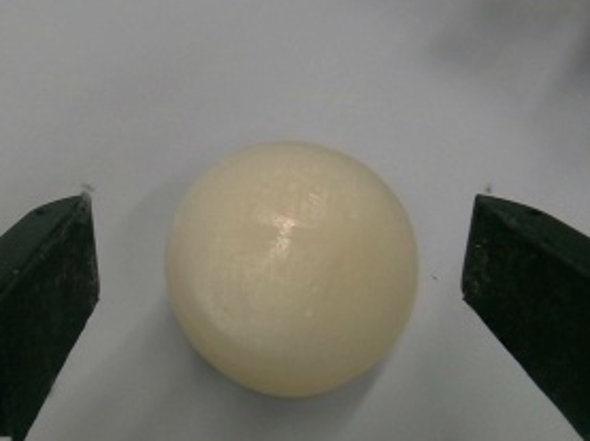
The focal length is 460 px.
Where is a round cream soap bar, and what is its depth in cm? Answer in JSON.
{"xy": [292, 248], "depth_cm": 11.4}
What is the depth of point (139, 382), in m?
0.13
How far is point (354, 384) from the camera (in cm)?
13.2
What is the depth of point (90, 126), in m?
0.17
